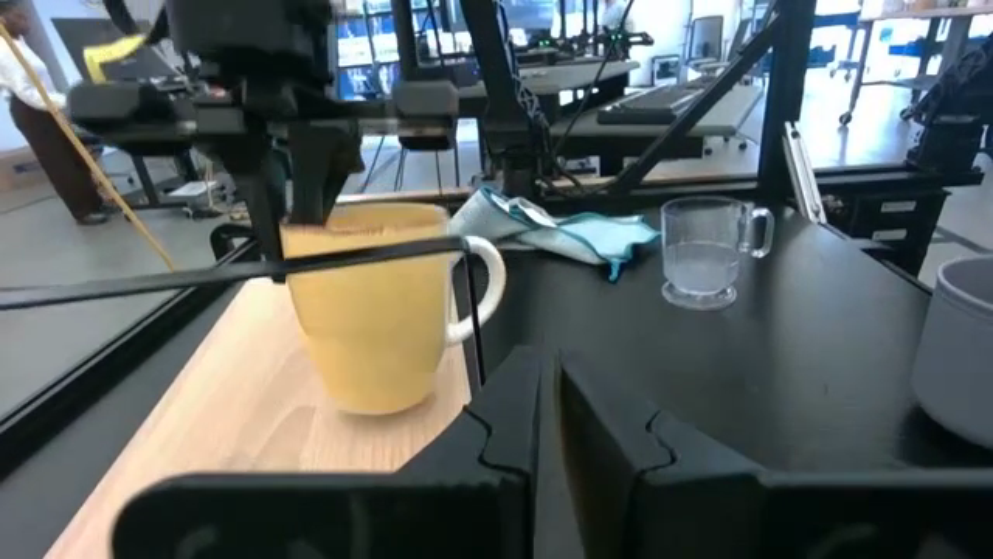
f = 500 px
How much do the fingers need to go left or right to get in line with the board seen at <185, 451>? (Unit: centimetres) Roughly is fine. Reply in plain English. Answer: Measured sideways from the fingers, the position of the board seen at <185, 451> is 19 centimetres left.
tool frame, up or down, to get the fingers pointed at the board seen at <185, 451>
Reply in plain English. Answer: In the end effector's frame, the vertical direction toward the board seen at <185, 451> is down.
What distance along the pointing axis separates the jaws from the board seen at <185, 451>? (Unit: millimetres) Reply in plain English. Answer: The axial distance from the jaws to the board seen at <185, 451> is 134 millimetres.
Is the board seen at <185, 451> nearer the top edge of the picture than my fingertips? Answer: No.
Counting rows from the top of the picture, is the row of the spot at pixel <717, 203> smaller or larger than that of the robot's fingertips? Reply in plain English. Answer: The row number is smaller for the spot at pixel <717, 203>.
